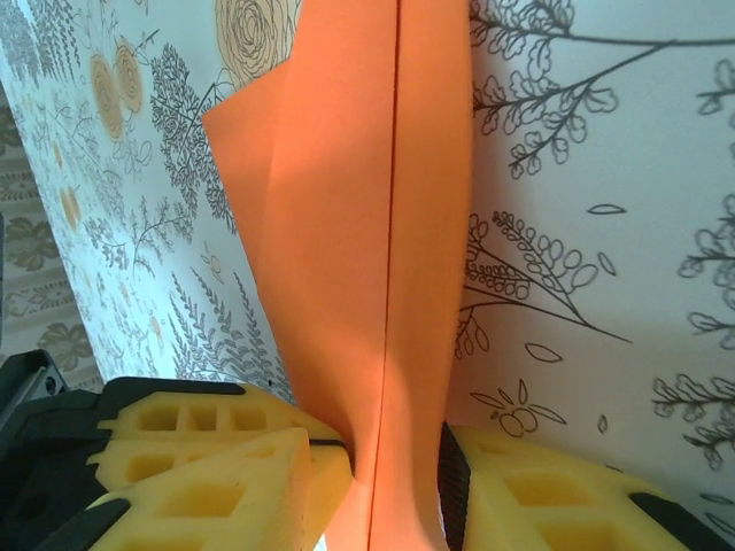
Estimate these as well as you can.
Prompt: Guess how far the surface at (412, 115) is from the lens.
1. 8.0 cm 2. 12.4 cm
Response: 1. 8.0 cm

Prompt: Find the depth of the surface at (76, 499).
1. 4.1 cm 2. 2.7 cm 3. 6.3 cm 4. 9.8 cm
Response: 4. 9.8 cm

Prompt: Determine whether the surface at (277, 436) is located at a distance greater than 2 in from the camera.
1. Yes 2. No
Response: 1. Yes

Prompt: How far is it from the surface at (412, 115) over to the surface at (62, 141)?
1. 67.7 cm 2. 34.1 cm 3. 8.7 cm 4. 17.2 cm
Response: 2. 34.1 cm

